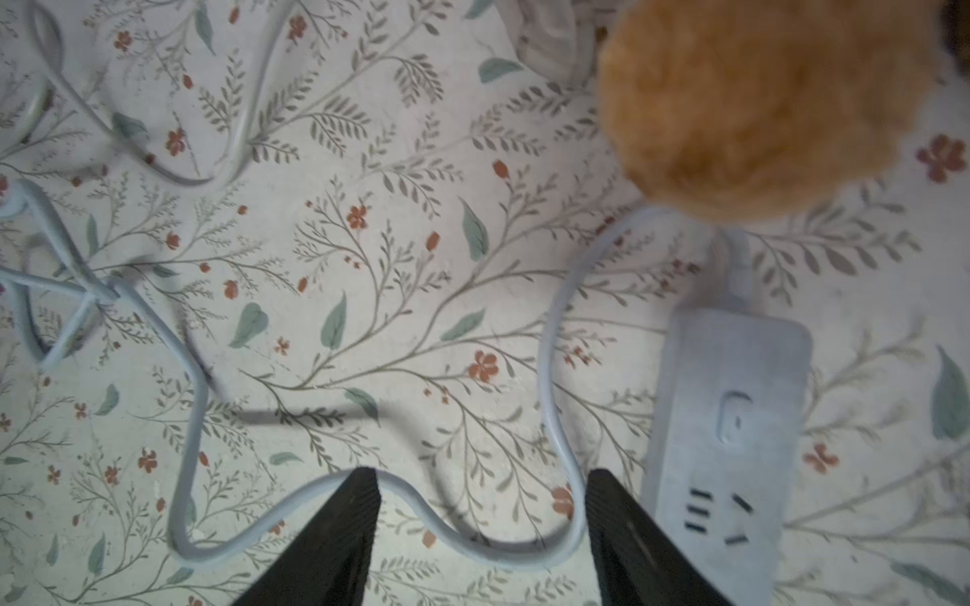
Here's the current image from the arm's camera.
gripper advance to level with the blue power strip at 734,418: 3.7 cm
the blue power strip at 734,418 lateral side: right
